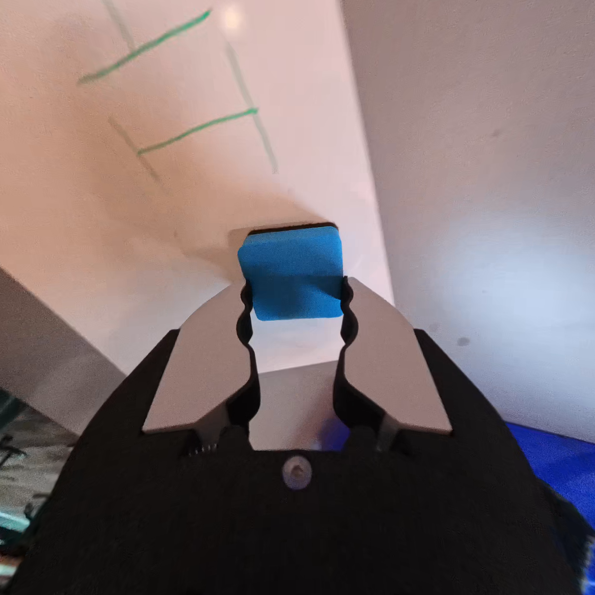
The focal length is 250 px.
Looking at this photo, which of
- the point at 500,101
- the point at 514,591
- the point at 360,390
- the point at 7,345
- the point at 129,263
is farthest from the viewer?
the point at 7,345

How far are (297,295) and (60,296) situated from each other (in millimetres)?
169

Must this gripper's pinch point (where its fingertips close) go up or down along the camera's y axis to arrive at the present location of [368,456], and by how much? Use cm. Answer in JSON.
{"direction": "down", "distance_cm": 4.1}

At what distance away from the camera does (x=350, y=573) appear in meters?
0.04

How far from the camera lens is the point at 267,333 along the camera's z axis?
0.18 m

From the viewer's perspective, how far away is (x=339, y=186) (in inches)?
4.77

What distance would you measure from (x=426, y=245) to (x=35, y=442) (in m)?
3.28

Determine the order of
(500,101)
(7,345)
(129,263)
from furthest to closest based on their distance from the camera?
(7,345) > (129,263) > (500,101)

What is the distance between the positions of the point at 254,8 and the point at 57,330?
24.0 cm

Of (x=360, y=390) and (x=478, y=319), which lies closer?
(x=360, y=390)

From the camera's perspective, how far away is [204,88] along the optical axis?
0.10m

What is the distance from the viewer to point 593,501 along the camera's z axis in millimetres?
184

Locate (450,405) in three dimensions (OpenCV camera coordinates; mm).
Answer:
(40, 29, 66)

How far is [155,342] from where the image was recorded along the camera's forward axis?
7.69 inches

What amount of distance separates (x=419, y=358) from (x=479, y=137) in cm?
10.0

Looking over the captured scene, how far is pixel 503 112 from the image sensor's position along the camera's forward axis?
0.332 ft

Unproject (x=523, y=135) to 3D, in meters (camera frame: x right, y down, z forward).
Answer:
(0.095, -0.068, 0.105)

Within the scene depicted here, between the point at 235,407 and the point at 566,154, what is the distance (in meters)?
0.17

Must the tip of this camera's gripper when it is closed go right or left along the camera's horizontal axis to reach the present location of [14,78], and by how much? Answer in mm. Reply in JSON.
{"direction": "left", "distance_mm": 117}

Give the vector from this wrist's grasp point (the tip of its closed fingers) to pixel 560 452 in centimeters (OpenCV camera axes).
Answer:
(23.0, 14.4, 7.4)

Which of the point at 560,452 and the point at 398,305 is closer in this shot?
the point at 398,305

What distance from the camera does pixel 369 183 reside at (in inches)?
4.70

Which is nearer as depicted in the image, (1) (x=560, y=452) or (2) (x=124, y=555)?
(2) (x=124, y=555)

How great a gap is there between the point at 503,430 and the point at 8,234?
0.25 m

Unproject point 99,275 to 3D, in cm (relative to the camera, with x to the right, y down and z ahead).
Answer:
(-12.7, -1.4, 16.0)

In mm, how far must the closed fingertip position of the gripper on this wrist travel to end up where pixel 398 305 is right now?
69

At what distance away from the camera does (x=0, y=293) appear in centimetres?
17.5
